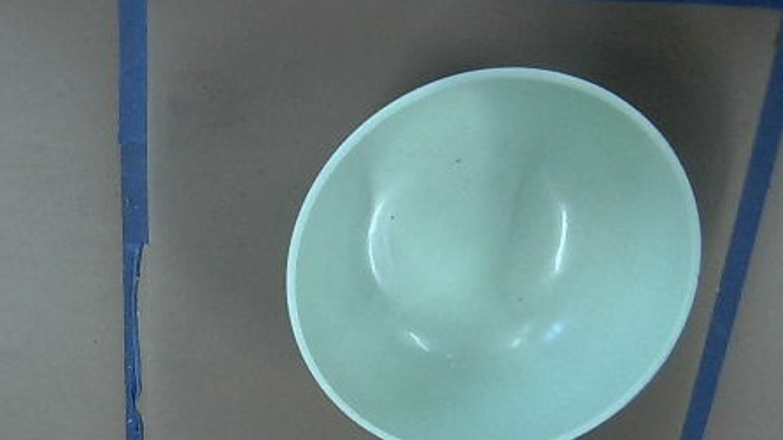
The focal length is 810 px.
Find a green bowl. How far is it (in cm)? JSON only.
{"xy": [494, 258], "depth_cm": 31.5}
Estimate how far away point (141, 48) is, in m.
0.291
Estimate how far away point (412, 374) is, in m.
0.310
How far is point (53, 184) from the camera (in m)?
0.308
